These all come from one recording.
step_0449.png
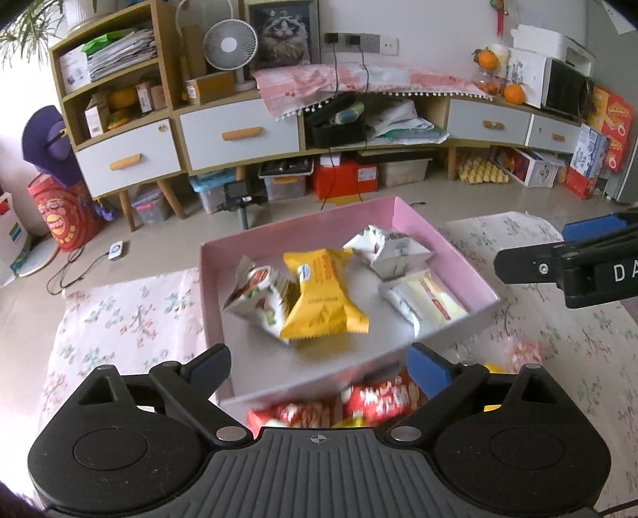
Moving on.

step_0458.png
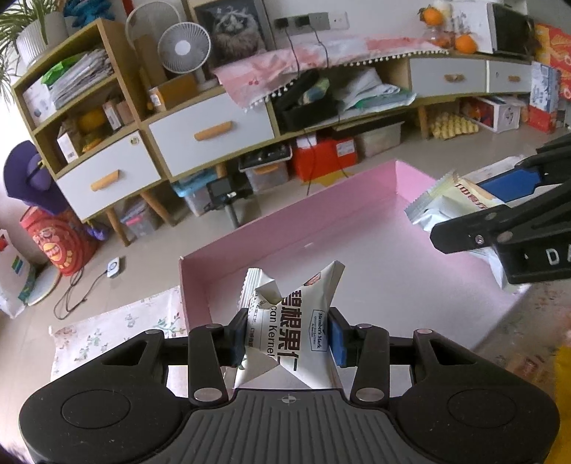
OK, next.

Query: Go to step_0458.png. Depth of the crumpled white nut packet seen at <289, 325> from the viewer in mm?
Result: From the lens, the crumpled white nut packet seen at <289, 325> is about 120 mm away.
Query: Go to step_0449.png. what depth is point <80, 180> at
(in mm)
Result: Seen from the camera, point <80, 180> lies at a depth of 800 mm.
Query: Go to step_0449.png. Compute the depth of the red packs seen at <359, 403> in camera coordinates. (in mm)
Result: Looking through the camera, the red packs seen at <359, 403> is about 205 mm away.
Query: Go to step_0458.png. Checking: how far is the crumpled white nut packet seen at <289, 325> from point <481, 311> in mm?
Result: The estimated distance from point <481, 311> to the crumpled white nut packet seen at <289, 325> is 160 mm.
